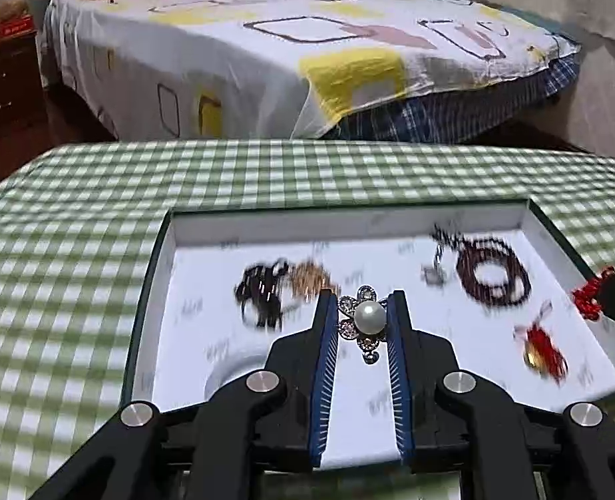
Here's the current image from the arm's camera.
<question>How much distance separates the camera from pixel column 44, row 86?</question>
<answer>Roughly 1877 millimetres.</answer>
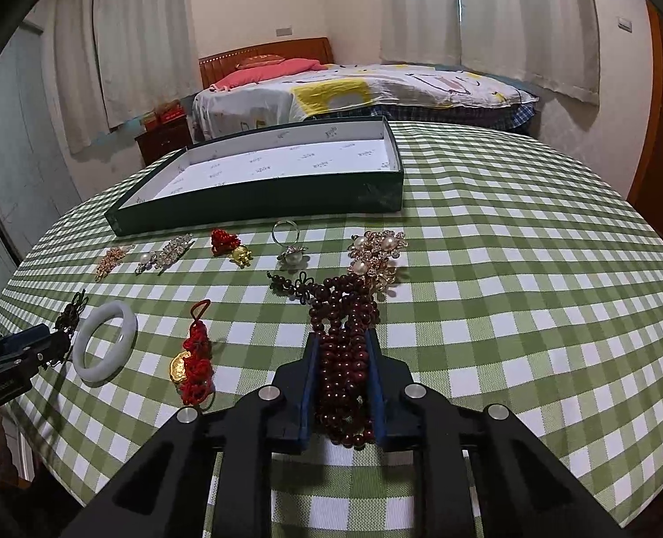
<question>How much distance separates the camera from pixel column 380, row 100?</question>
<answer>Roughly 640 millimetres.</answer>
